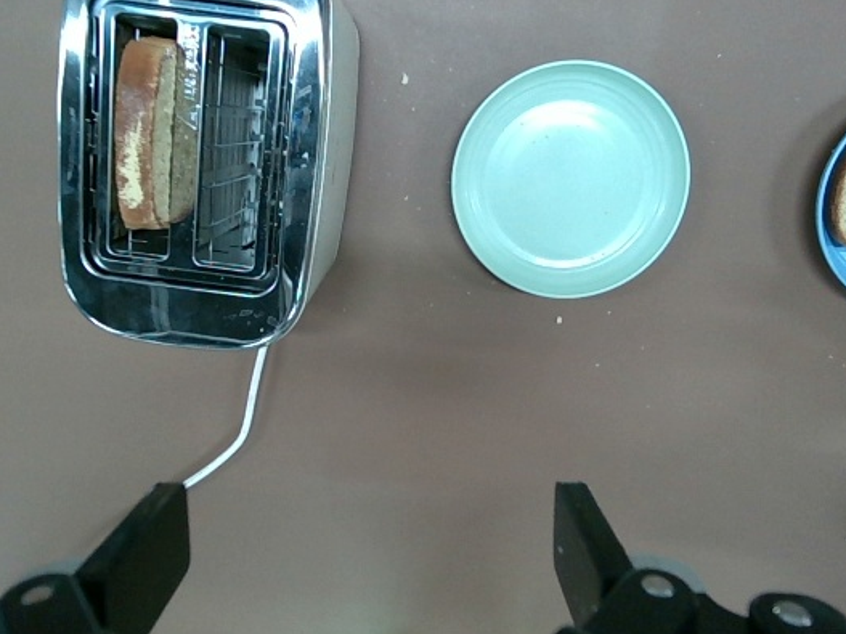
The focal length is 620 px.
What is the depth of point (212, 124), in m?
0.384
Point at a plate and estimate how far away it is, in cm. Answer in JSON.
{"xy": [570, 177], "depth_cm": 53.5}
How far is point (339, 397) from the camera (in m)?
0.589
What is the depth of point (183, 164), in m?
0.362
